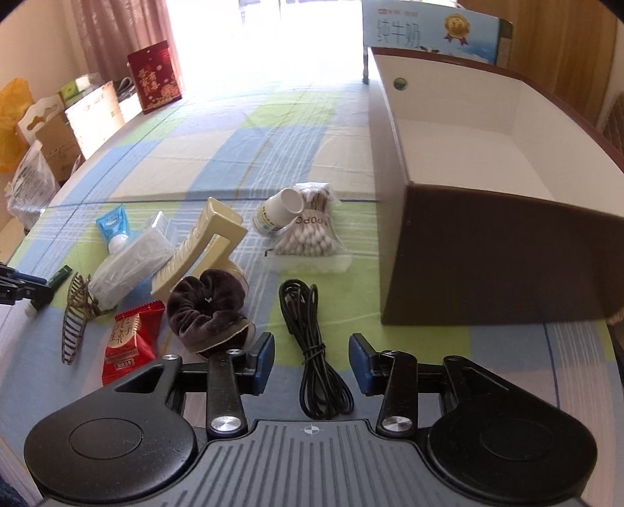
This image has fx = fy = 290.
I'd like the distance from the camera to the white bottle at column 279, row 212. Answer in a sentence.
Answer:
I'd say 23.4 cm.
Camera distance of the dark scrunchie at column 206, row 307? Tell me briefly.
Answer:
Maybe 18.4 cm.
Answer this for the image: the red snack packet at column 127, row 343 closer to the camera than the spot at column 346, row 291?
Answer:
yes
Verify: the spot at column 437, row 110 has smaller depth from the camera than the spot at column 186, row 206.
Answer:
no
